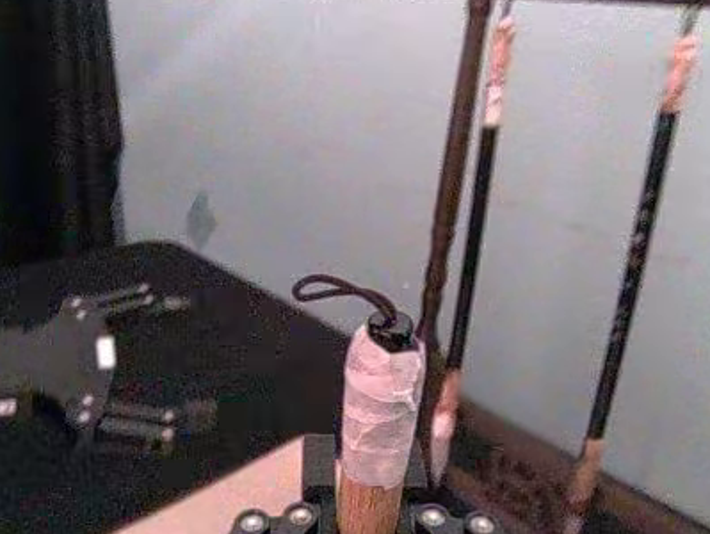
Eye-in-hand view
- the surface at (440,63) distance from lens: 0.553 m
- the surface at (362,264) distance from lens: 0.672 m
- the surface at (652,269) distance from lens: 0.475 m
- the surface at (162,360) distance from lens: 0.634 m
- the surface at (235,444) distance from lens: 0.530 m
